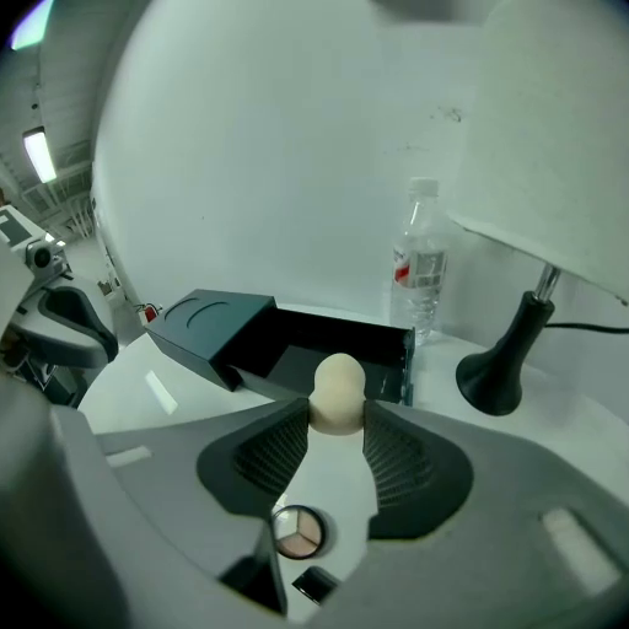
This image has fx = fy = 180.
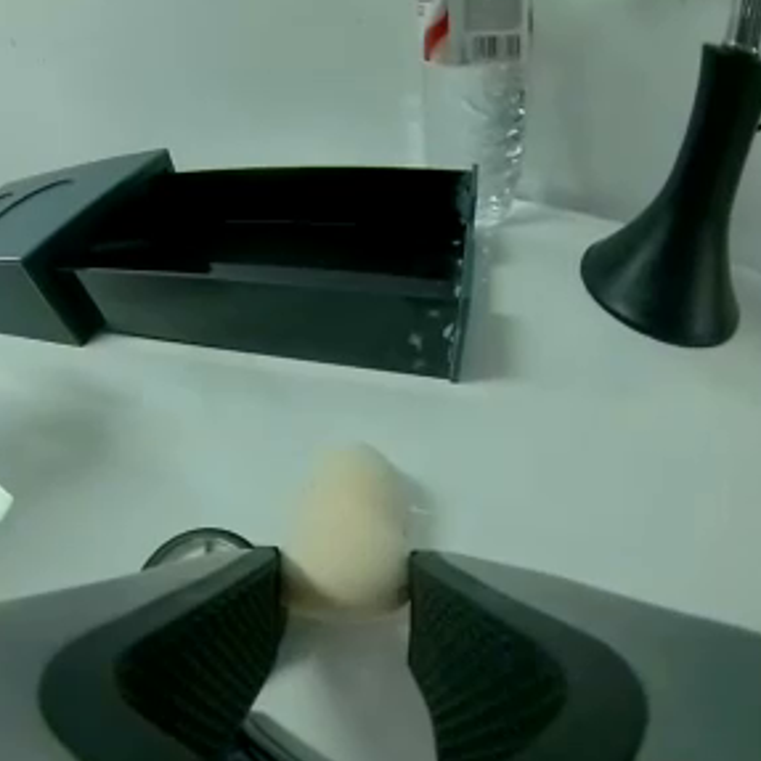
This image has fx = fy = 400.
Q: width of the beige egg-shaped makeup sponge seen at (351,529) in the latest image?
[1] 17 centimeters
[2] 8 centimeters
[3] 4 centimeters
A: [3] 4 centimeters
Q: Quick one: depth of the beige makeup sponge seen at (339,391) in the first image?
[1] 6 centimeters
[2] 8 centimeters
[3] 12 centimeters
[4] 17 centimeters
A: [3] 12 centimeters
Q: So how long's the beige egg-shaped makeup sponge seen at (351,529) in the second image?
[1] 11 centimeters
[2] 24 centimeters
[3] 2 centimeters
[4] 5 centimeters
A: [4] 5 centimeters
